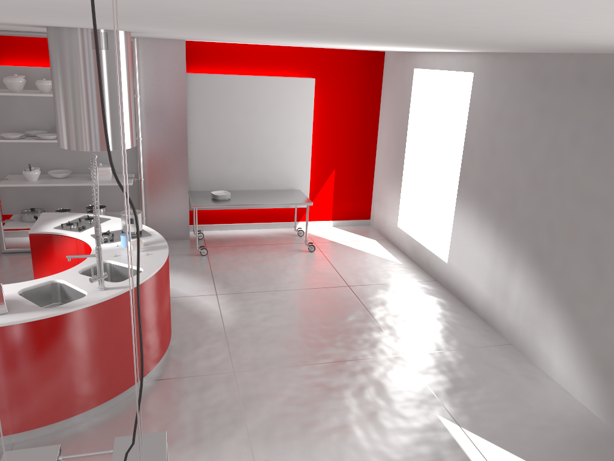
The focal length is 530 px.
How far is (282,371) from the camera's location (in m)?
4.39

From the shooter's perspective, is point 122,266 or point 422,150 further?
point 422,150

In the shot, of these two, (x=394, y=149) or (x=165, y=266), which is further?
(x=394, y=149)

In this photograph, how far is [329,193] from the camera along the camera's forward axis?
806 centimetres

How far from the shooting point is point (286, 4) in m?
1.39

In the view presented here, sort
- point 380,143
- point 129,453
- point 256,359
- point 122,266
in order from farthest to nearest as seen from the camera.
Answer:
1. point 380,143
2. point 256,359
3. point 122,266
4. point 129,453

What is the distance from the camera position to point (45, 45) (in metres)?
6.51

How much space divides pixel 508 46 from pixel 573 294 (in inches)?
79.5

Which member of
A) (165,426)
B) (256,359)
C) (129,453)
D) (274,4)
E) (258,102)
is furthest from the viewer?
(258,102)

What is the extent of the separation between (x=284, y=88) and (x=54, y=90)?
337 centimetres

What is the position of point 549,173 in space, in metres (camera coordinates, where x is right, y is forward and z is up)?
(2.02, 4.43, 0.47)

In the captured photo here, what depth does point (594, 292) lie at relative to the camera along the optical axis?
400cm

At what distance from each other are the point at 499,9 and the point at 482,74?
14.4ft

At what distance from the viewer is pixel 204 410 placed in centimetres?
386

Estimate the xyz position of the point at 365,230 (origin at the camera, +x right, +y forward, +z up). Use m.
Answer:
(0.89, 8.14, 0.00)

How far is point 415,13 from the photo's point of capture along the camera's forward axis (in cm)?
146

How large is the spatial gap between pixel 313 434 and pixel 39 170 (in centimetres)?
500

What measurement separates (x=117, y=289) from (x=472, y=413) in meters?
2.74

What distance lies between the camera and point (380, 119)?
7.85 m

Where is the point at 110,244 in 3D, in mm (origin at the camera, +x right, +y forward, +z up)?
(-1669, 4520, -120)

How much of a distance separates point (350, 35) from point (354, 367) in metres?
2.70

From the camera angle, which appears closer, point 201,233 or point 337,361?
point 337,361

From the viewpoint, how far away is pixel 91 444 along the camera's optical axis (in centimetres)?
348
